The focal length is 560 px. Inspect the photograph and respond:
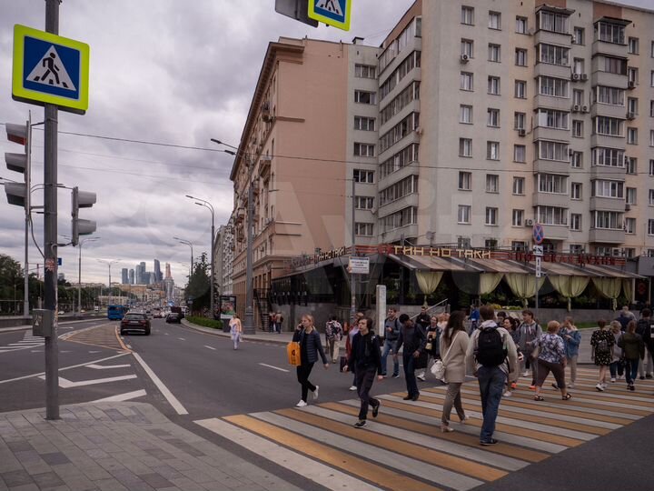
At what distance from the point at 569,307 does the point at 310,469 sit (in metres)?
35.0

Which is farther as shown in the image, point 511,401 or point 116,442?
point 511,401

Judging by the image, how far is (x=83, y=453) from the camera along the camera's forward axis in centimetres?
662

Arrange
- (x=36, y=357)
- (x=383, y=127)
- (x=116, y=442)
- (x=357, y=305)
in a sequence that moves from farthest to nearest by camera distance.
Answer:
(x=383, y=127), (x=357, y=305), (x=36, y=357), (x=116, y=442)

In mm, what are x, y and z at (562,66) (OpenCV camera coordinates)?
(18825, -14254, 44344)

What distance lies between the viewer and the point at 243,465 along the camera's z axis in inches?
253

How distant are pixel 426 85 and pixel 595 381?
3274 cm

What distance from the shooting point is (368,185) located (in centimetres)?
5144

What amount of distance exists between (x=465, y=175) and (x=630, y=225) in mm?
16654

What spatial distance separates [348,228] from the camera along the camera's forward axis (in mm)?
50250

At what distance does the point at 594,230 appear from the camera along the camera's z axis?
45.1m

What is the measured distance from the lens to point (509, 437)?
26.3ft

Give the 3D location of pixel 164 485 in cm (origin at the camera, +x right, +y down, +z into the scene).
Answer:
(-162, 239, 553)

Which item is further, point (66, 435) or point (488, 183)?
point (488, 183)

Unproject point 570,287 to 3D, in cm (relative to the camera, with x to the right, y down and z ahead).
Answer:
(1627, 282, 3703)

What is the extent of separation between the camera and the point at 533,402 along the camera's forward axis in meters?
11.1

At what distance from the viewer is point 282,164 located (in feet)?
160

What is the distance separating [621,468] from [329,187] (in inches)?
1716

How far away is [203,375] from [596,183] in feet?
133

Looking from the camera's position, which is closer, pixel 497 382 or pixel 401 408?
pixel 497 382

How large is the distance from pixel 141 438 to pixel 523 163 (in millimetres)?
41517

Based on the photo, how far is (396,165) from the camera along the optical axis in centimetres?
4697

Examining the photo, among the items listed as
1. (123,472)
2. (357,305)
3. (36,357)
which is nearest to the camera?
(123,472)
